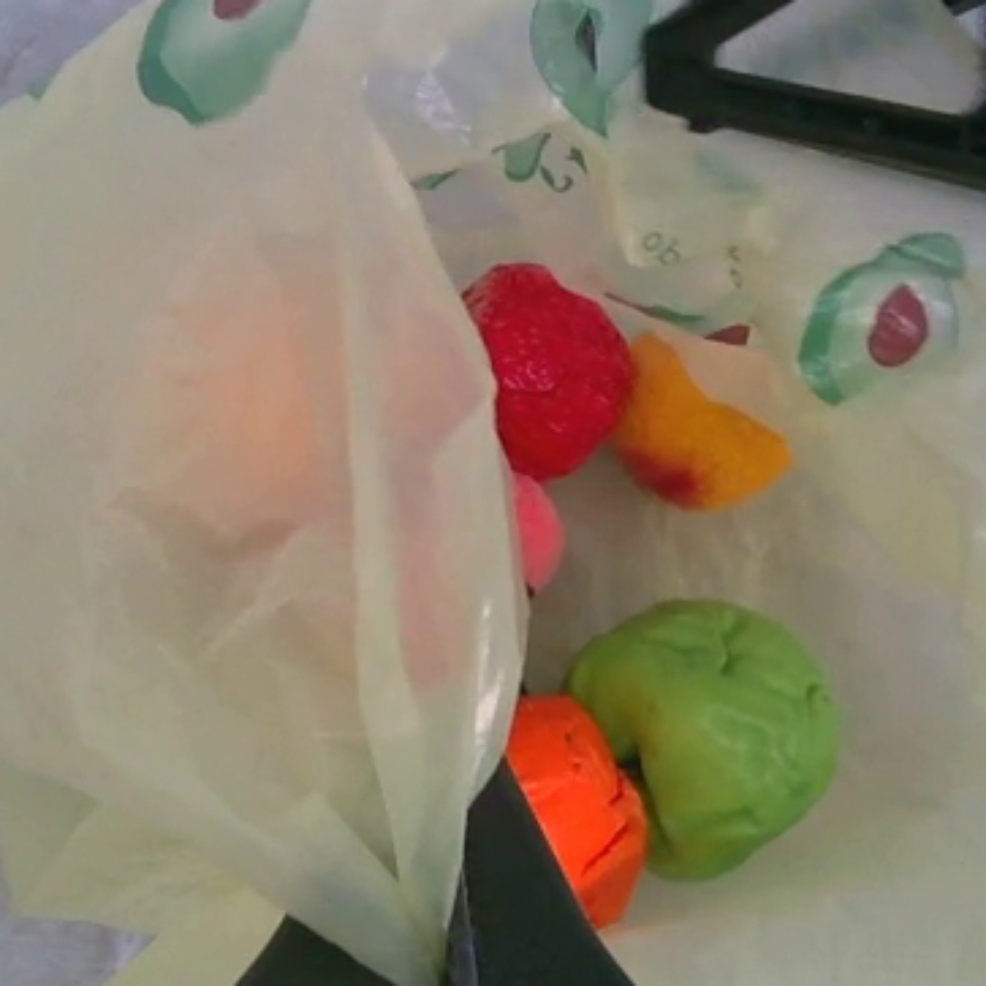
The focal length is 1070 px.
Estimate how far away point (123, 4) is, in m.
0.425
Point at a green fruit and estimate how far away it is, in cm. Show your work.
Position in the image: (707, 696)
Endpoints: (660, 604), (768, 841)
Apparent size = √((768 − 660)² + (841 − 604)²) = 260 px
Physical size ≈ 6.1 cm
Distance from the camera = focal length × physical size ÷ apparent size = 1070 × 6.1 ÷ 260 = 25.1 cm
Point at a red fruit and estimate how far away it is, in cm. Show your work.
Position in the image: (558, 351)
Endpoints: (531, 264), (581, 464)
Apparent size = √((581 − 531)² + (464 − 264)²) = 206 px
Physical size ≈ 6.0 cm
Distance from the camera = focal length × physical size ÷ apparent size = 1070 × 6.0 ÷ 206 = 31.2 cm
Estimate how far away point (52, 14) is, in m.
0.410
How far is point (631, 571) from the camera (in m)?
0.333
